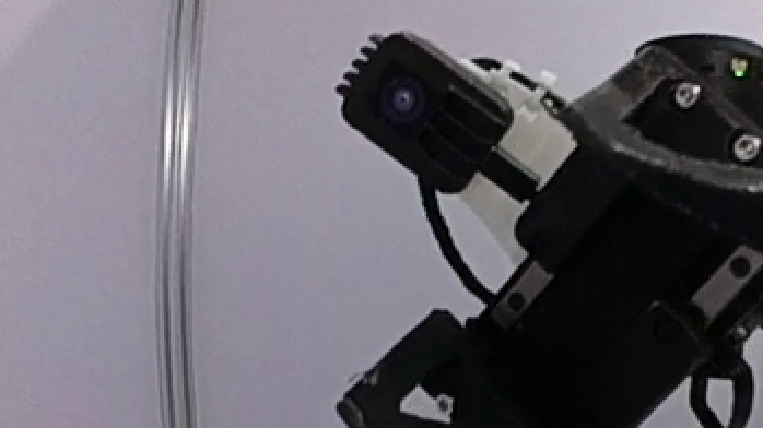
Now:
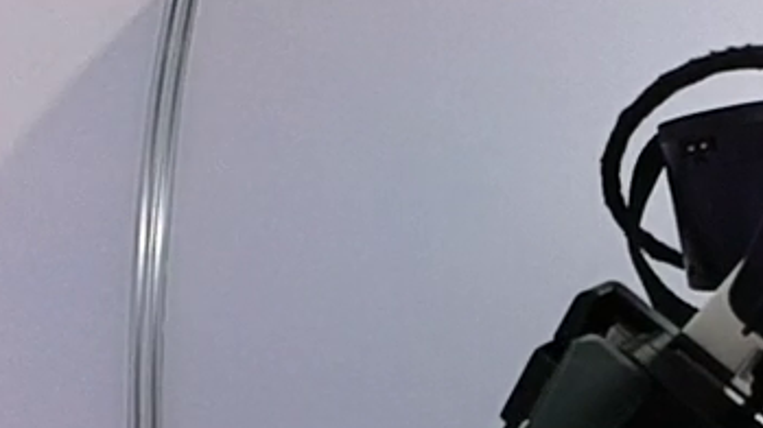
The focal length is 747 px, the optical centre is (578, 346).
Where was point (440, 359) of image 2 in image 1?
[474, 222]
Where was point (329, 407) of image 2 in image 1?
[360, 275]
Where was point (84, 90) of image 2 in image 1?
out of view
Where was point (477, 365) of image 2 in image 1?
hidden
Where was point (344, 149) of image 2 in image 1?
[373, 18]
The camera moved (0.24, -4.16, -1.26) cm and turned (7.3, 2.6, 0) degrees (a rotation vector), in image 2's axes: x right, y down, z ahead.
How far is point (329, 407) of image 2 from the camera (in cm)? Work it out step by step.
Match in image 1: (360, 275)
Lens distortion: too large to triangulate
Estimated depth ≈ 73.6 cm
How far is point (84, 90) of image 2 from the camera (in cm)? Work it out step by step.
Match in image 1: out of view, so can't triangulate
Estimated depth ≈ 64.7 cm
